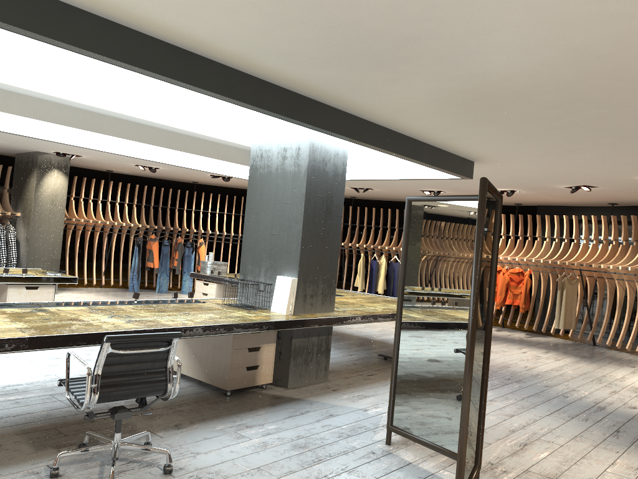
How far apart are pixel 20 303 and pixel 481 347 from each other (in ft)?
12.2

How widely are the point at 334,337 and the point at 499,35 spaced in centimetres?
636

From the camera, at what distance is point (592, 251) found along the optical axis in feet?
35.5

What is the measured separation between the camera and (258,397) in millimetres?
5128

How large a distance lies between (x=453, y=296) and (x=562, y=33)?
178cm

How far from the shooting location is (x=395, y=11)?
9.98 feet

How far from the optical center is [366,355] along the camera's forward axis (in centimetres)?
759

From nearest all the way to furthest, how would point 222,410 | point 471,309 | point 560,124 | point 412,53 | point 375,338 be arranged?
1. point 471,309
2. point 412,53
3. point 222,410
4. point 560,124
5. point 375,338

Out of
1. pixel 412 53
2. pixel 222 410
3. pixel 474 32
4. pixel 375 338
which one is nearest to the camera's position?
pixel 474 32

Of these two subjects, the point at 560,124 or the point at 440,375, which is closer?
the point at 440,375

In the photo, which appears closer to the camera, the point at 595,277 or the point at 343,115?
the point at 343,115

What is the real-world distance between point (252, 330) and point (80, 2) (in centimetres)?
276

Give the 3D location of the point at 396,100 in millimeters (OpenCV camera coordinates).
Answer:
(679, -1131, 4839)

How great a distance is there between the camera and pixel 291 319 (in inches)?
203

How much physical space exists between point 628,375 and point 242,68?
700cm

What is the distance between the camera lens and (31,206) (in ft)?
35.1

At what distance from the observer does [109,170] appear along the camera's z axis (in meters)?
13.2

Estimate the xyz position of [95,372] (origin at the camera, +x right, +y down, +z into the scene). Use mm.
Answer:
(-1249, 795, 3081)

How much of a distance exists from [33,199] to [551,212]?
35.3ft

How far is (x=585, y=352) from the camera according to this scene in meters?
9.70

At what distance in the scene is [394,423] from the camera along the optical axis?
13.6 ft

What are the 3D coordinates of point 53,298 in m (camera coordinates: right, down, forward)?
(-3.46, 0.89, 7.19)

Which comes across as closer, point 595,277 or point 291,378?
point 291,378
